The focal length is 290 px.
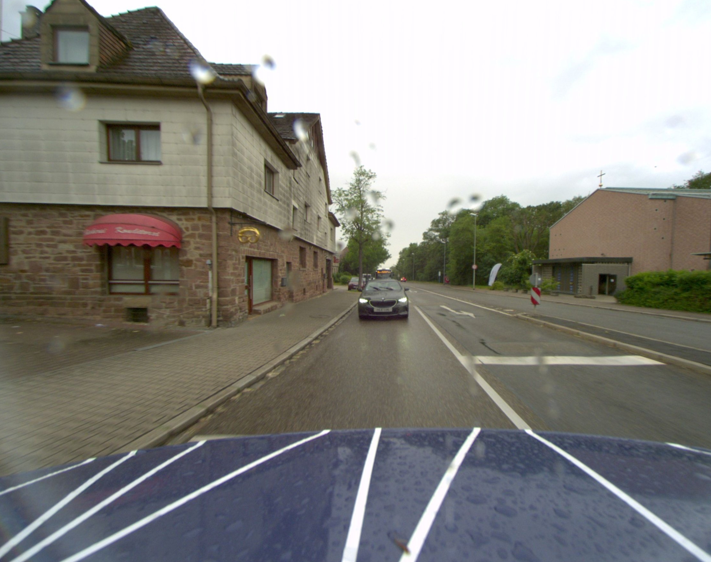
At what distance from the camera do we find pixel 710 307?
12.0 m

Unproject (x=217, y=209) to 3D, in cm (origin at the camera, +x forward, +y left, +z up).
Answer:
(791, 351, 184)

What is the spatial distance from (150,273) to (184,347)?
326 centimetres

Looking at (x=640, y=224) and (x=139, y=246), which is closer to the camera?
(x=139, y=246)

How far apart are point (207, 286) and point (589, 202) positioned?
4201cm

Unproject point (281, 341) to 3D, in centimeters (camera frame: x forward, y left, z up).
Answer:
(753, 183, -151)

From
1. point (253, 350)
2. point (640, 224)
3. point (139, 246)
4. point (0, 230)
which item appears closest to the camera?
point (253, 350)

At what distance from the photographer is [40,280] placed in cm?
858

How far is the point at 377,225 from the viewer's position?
83.3 feet

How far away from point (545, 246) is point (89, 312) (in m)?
64.6

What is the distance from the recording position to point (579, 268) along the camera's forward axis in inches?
1177

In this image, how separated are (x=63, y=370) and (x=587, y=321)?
14456 mm

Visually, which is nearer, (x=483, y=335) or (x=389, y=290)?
(x=483, y=335)

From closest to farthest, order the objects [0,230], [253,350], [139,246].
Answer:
[253,350]
[139,246]
[0,230]

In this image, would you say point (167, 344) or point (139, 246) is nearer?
point (167, 344)

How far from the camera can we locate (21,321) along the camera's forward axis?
8542 millimetres

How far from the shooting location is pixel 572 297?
24509mm

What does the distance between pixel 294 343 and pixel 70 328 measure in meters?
5.88

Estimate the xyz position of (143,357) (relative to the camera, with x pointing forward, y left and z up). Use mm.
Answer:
(5929, 4006, -1455)

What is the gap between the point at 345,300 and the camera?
1936 centimetres

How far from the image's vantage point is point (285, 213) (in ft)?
41.6

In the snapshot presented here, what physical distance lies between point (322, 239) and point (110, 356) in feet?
55.5

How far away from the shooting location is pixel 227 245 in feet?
27.2
